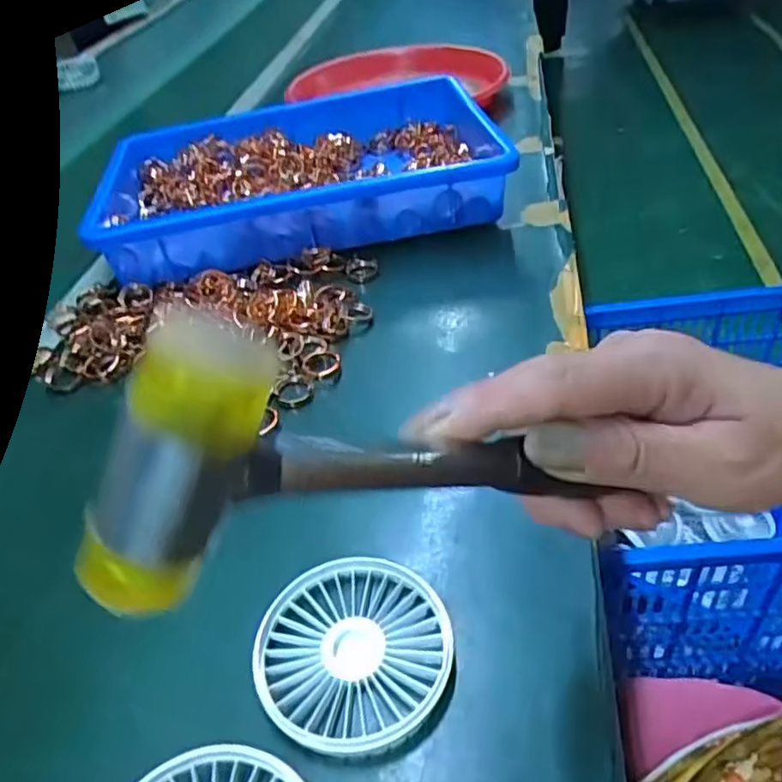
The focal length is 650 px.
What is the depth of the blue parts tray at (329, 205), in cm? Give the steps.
Edge pixels: (78, 227), (516, 147)
Real size ≈ 42.7 cm
Size in pixels = √((516 − 78)² + (227 − 147)²) = 445 px
Depth = focal length × real size ÷ size in pixels = 650 × 42.7 ÷ 445 = 62.4 cm
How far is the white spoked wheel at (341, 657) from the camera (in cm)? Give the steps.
Edge pixels: (251, 657), (455, 657)
Real size ≈ 9.3 cm
Size in pixels = 455 − 251 = 204 px
Depth = focal length × real size ÷ size in pixels = 650 × 9.3 ÷ 204 = 29.6 cm
